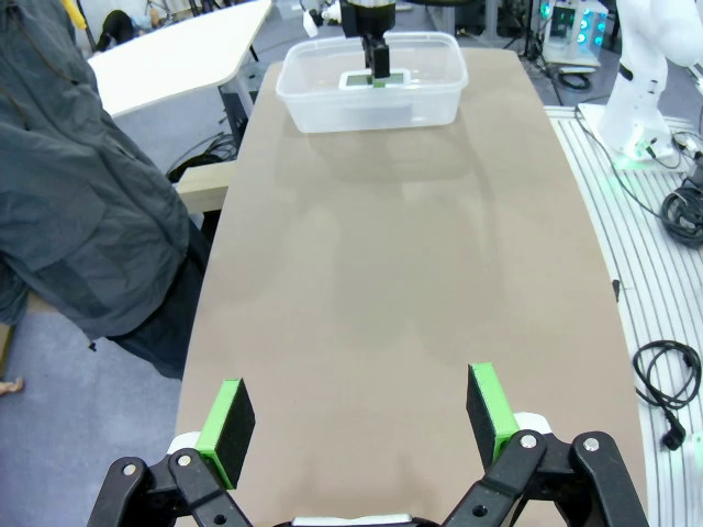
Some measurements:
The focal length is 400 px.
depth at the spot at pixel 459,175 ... 619 mm
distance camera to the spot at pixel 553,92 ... 2059 mm
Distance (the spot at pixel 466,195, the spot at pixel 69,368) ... 1991 mm
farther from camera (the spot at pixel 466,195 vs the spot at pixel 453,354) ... the spot at pixel 466,195
